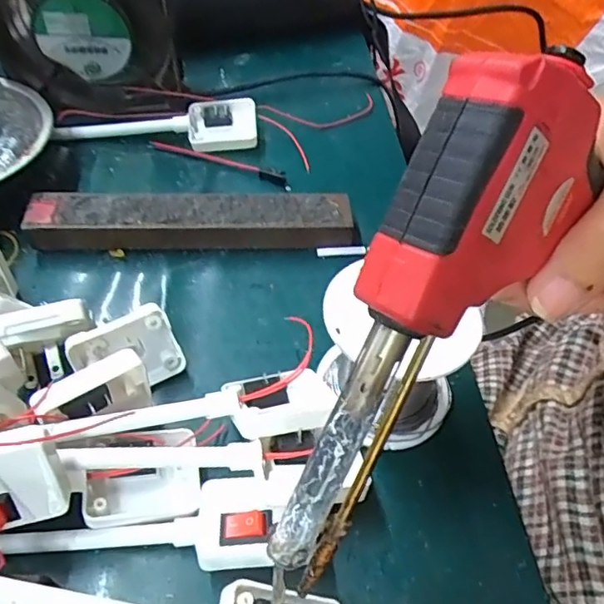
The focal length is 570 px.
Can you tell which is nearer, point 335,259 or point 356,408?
point 356,408

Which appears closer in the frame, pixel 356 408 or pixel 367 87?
pixel 356 408

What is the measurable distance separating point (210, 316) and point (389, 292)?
0.171 metres

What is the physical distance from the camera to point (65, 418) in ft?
0.753

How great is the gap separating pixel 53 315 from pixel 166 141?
0.611 feet

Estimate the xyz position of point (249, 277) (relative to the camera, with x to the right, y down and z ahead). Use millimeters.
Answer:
(-31, -14, 335)

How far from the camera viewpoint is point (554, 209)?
181 millimetres

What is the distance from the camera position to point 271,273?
0.337 metres

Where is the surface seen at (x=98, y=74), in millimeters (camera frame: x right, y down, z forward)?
(-144, -161, 402)

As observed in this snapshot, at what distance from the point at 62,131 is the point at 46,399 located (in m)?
0.244

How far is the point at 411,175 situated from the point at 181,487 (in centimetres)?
16.4

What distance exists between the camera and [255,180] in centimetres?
38.6

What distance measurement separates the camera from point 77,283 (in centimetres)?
32.4

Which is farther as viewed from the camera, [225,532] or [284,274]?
[284,274]

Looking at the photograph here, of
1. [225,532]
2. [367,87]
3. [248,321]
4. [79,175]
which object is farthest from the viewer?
[367,87]

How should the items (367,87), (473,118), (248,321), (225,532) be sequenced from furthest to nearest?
1. (367,87)
2. (248,321)
3. (225,532)
4. (473,118)

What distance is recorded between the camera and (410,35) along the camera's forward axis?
62.9 cm

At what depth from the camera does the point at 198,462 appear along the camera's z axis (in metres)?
0.233

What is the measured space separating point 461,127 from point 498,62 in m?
0.019

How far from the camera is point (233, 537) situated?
0.725 feet

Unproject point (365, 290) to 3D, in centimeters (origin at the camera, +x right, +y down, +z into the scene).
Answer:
(1.9, -0.3, 17.1)

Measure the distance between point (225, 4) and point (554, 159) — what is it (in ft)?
1.258

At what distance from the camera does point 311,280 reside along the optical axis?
335 millimetres
